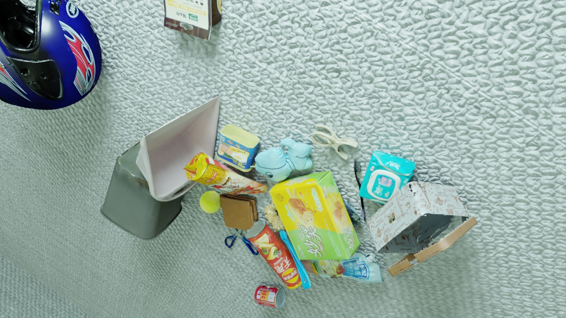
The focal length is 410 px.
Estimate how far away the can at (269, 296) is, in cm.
138.3
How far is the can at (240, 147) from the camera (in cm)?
101.2
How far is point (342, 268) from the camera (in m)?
1.071
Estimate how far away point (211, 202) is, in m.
1.161
